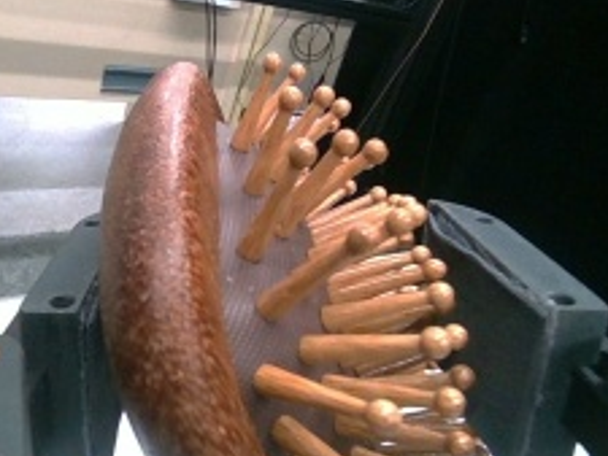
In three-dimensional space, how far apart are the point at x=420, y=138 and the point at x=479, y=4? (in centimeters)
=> ~32.9 cm
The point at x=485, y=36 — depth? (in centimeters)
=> Its depth is about 136.4 cm.
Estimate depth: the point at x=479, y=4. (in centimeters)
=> Around 130.9 cm.
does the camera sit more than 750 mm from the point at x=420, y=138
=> Yep.
